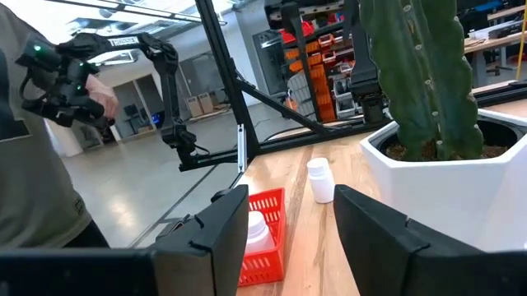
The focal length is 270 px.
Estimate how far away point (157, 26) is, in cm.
464.3
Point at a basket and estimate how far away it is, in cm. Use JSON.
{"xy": [262, 265], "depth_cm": 31.8}
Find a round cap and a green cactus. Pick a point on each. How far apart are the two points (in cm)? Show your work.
Round cap: pixel (317, 164), depth ≈ 44.7 cm
Green cactus: pixel (412, 27), depth ≈ 20.6 cm
Gap across the image ≈ 12.4 cm
Depth gap = 44.7 − 20.6 = 24.1 cm
Total distance = √(gap across the image² + depth gap²) = √(12.4² + 24.1²) = 27.1 cm
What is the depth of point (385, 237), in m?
0.07
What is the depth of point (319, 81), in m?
2.41
